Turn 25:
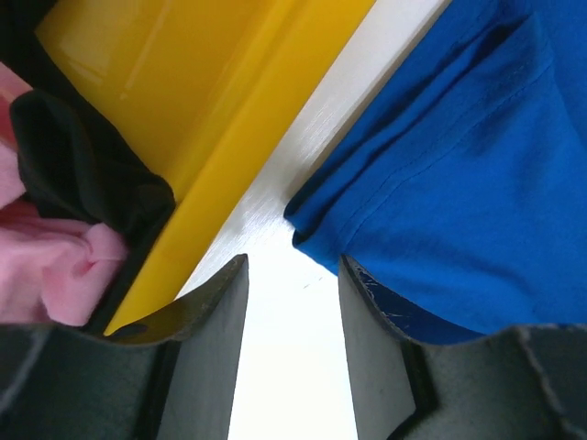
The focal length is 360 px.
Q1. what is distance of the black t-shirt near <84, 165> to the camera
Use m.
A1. 0.088

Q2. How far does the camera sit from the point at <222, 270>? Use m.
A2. 0.128

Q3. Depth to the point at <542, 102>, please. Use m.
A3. 0.129

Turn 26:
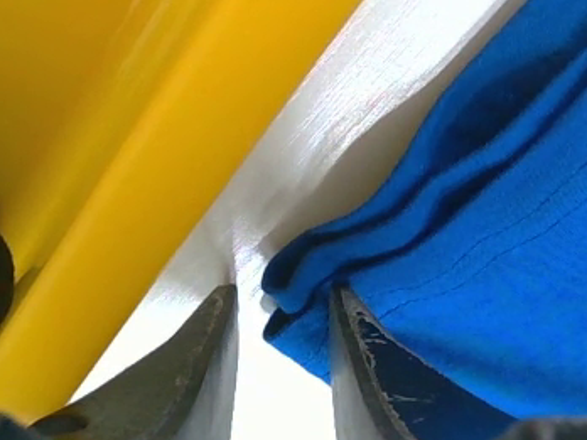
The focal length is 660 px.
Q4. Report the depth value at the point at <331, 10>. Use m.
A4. 0.066

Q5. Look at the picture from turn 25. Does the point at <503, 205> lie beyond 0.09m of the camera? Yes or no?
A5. yes

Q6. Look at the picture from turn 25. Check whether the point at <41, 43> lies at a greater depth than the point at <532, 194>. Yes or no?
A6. no

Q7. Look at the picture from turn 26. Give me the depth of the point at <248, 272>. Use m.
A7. 0.149

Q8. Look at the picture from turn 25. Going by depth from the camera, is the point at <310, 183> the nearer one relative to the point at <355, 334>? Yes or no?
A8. no

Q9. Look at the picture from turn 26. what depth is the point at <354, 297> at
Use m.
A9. 0.139

